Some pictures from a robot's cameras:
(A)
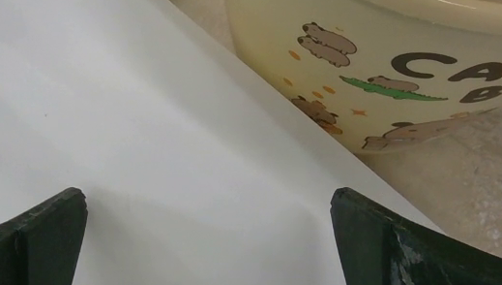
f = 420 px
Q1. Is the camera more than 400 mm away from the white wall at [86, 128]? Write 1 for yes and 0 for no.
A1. 0

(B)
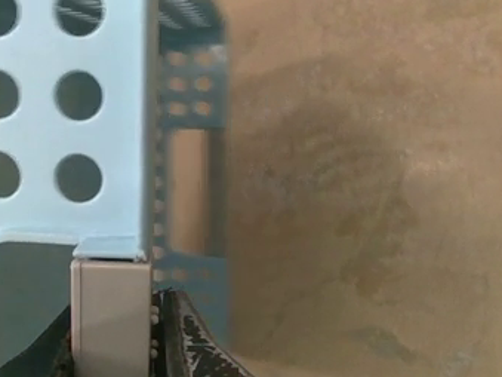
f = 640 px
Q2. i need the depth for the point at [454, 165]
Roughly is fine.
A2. approximately 373 mm

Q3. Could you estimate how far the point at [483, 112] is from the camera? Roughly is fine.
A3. approximately 373 mm

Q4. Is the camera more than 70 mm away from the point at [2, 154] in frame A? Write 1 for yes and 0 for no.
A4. 1

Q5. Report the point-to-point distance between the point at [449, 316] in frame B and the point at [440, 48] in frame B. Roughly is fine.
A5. approximately 157 mm

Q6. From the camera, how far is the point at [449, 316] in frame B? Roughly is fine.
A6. approximately 352 mm

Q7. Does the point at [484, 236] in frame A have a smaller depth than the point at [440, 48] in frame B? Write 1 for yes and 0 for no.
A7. 1

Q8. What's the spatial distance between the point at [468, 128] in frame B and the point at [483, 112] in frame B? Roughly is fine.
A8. approximately 12 mm

